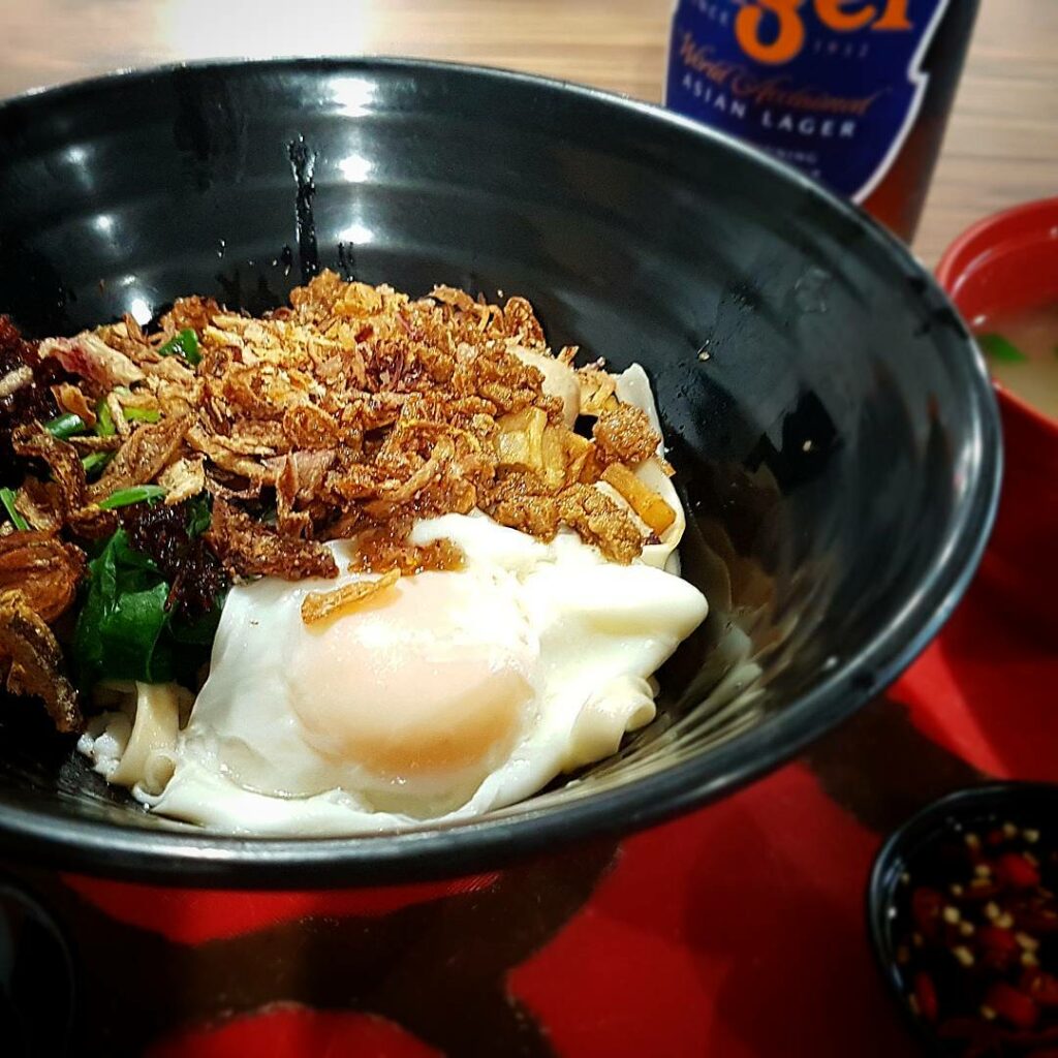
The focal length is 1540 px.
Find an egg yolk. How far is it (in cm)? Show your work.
Location: (415, 680)
Opposite edges: (296, 712), (532, 651)
Apparent span = sqrt((532 - 296)**2 + (712 - 651)**2) = 244 px
Actual span ~ 3.8 cm
Distance from the camera = focal length * actual span / apparent span = 1540 * 3.8 / 244 = 24.0 cm
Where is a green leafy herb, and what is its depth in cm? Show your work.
Location: (136, 621)
Opposite edges: (98, 554), (187, 685)
Apparent span = sqrt((187 - 98)**2 + (685 - 554)**2) = 158 px
Actual span ~ 2.5 cm
Distance from the camera = focal length * actual span / apparent span = 1540 * 2.5 / 158 = 24.4 cm
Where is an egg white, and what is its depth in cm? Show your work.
Location: (424, 684)
Opposite edges: (105, 773), (690, 586)
Apparent span = sqrt((690 - 105)**2 + (773 - 586)**2) = 614 px
Actual span ~ 9.5 cm
Distance from the camera = focal length * actual span / apparent span = 1540 * 9.5 / 614 = 23.8 cm
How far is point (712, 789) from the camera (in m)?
0.189
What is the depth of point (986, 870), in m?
0.273
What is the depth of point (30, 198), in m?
0.277
